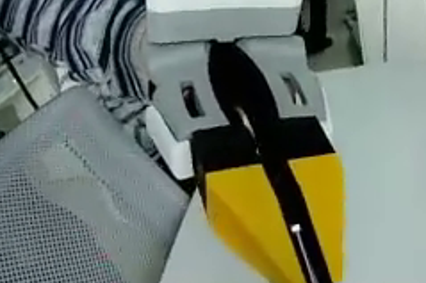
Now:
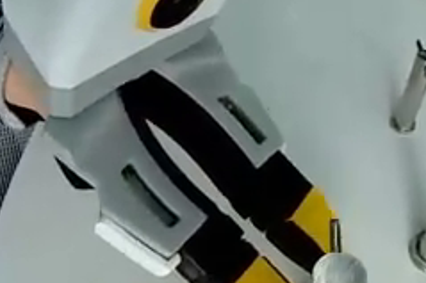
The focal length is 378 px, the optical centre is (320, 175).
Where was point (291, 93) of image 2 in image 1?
[419, 233]
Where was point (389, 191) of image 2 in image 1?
out of view
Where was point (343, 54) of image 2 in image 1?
out of view
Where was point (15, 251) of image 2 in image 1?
out of view
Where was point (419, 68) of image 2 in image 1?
out of view
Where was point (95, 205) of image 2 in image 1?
out of view
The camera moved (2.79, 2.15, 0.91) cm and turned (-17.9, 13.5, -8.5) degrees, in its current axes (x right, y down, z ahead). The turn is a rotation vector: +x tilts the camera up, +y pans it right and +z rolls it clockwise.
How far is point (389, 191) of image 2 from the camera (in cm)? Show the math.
In image 1: out of view, so can't triangulate
Depth ≈ 22.9 cm
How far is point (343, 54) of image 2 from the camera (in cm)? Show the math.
In image 1: out of view, so can't triangulate
Depth ≈ 30.6 cm
